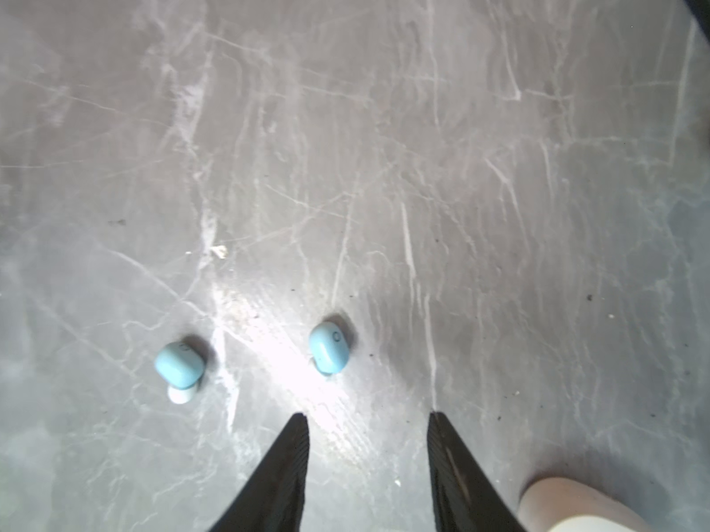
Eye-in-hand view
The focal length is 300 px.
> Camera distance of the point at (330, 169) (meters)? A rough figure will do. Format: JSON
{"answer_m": 0.14}
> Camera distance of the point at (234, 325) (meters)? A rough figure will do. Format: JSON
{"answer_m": 0.15}
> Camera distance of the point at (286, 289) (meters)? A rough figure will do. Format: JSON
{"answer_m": 0.15}
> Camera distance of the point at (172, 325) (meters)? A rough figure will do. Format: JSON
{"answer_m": 0.16}
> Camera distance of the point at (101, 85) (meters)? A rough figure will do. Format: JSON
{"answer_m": 0.15}
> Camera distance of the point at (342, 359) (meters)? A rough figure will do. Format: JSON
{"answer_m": 0.13}
